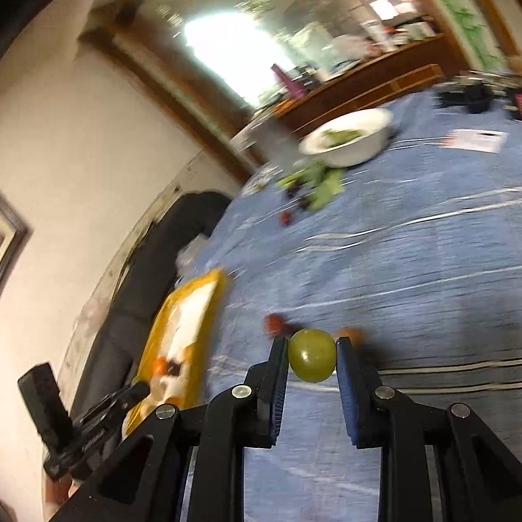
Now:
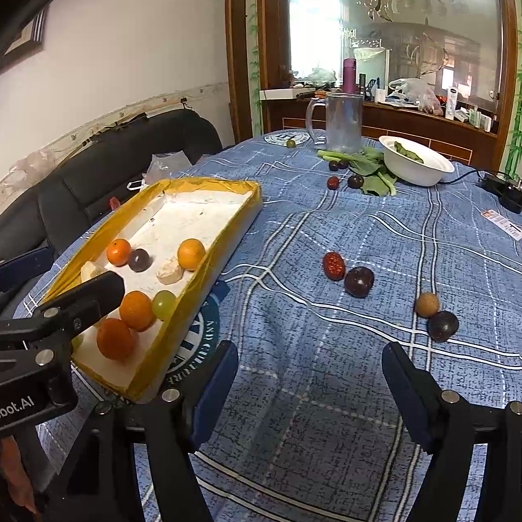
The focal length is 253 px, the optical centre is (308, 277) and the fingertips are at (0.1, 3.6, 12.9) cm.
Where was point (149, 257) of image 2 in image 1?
[178, 363]
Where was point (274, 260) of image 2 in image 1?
[230, 345]
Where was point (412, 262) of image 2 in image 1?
[349, 281]
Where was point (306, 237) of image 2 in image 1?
[251, 309]
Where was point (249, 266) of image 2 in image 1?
[214, 359]
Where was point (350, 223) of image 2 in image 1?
[284, 272]
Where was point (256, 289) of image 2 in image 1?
[217, 377]
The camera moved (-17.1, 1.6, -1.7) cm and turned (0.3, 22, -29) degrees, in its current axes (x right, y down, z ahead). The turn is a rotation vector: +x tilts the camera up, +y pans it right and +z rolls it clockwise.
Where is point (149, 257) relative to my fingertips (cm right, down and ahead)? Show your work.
In image 1: (178, 363)
Lens distortion: too large to triangulate
Depth ≈ 25.4 cm
Right of the camera ≈ -18.7 cm
Down from the camera ≈ -2.4 cm
From the fingertips = (right, down, depth) − fingertips = (-18.7, -2.4, 25.4) − (0.1, 3.6, 12.9) = (-18.8, -6.0, 12.5) cm
Between the fingers? no
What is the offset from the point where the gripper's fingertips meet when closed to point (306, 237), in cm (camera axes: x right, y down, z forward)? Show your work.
In image 1: (251, 309)
Lens distortion: small
With the camera's turn undone = (251, 309) rotated by (-0.3, -22, 29) degrees = (126, 251)
Shift in x = 126 − 306 = -180 px
Pixels from centre = 126 − 308 = -182 px
Depth = (focal length × move right − pixels from centre × move ahead) ÷ shift = (253 × (-17.1) − (-182) × (-1.7)) ÷ (-180) = (-4326.3 − 309.4) ÷ (-180) = -4635.7 ÷ (-180) = 25.8 cm
Right of the camera = (x − centre x) × depth ÷ focal length = (306 − 308) × 25.8 ÷ 253 = -0.2 cm
Down from the camera = (y − centre y) × depth ÷ focal length = (237 − 277) × 25.8 ÷ 253 = -4.1 cm
From the fingertips = (right, down, depth) − fingertips = (-0.2, -4.1, 25.8) − (0.1, 3.6, 12.9) = (-0.3, -7.7, 12.9) cm
Between the fingers? no
